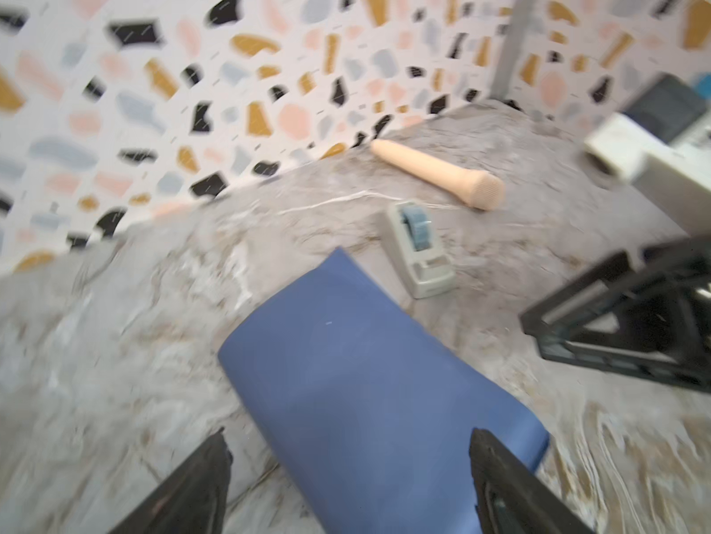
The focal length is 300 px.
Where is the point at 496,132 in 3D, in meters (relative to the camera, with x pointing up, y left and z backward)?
(0.240, -0.272, -0.595)

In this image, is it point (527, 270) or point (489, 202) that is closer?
point (527, 270)

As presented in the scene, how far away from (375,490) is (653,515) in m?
0.224

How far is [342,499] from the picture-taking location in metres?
0.168

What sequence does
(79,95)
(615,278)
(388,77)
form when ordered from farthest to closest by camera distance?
(388,77)
(79,95)
(615,278)

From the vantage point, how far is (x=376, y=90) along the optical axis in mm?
573

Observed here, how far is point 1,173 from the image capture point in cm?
35.7

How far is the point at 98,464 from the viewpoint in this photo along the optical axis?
24.6 cm

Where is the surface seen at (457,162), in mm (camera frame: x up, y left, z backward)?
(168, -176, -533)

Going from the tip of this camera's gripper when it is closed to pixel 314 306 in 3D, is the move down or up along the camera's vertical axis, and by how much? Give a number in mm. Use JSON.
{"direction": "up", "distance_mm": 25}

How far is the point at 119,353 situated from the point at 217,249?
0.158 meters

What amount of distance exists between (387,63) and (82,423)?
0.639 m

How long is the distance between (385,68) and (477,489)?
618 millimetres

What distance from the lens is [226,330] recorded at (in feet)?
1.074

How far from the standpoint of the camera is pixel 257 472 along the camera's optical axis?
0.240 meters

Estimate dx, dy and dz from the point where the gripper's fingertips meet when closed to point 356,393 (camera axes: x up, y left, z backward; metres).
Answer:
(-0.027, -0.003, -0.113)

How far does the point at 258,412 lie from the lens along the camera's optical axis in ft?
0.672

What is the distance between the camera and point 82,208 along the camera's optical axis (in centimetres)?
42.2

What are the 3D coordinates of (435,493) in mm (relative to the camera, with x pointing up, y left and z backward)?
(-121, -45, -166)

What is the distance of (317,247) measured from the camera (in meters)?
0.407

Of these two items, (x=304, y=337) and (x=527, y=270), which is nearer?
(x=304, y=337)

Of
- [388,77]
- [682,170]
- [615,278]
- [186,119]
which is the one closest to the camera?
[682,170]

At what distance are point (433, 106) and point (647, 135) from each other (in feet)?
1.863

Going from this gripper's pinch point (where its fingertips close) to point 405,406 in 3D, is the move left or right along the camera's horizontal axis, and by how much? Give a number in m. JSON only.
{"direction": "right", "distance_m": 0.036}

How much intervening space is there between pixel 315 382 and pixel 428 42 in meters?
0.614

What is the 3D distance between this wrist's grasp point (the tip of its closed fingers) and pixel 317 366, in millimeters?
128

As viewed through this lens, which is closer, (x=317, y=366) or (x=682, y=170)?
(x=682, y=170)
